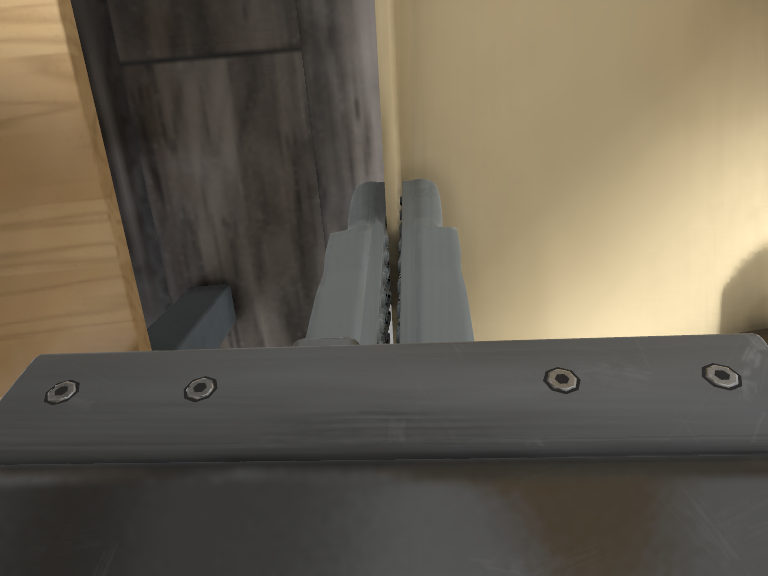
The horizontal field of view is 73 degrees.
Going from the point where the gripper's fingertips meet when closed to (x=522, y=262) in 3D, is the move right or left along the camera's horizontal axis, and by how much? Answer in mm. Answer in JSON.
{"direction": "right", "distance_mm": 43}

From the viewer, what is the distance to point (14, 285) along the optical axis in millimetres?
377

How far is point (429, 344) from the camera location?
0.257 feet

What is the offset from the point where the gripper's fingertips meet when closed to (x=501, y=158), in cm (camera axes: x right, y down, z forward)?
(3.4, -1.7, 0.5)

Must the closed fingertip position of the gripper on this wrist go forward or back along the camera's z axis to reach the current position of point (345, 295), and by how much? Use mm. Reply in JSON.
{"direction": "back", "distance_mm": 52}

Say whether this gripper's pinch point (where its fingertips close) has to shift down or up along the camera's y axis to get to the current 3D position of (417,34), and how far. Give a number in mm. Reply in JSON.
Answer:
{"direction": "up", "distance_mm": 51}

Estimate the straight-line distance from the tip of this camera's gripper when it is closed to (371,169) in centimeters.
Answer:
46.6

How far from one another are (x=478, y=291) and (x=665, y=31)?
9.9 centimetres

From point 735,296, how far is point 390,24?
0.156 meters

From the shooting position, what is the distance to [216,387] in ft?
0.244

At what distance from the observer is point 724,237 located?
18.3cm

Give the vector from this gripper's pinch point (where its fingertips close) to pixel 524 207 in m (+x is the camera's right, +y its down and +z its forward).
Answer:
(0.042, -0.002, 0.011)

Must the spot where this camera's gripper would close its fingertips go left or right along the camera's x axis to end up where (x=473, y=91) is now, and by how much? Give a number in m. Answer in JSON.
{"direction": "right", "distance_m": 0.024}

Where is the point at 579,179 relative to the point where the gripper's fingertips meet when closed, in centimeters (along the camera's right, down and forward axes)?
(6.0, -1.1, 1.0)

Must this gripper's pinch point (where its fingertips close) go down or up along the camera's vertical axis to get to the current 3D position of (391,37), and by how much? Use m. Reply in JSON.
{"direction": "up", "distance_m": 0.039}

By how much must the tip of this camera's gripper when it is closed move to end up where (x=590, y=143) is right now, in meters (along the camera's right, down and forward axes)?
(0.063, -0.022, 0.007)

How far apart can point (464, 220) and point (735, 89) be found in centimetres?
9.7

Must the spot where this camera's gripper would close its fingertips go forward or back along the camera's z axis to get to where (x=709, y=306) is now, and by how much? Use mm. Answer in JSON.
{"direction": "forward", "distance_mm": 28}

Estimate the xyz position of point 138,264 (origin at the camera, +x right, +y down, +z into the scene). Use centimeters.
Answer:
(-29.6, -2.8, 62.8)

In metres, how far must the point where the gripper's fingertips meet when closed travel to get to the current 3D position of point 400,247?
0.036
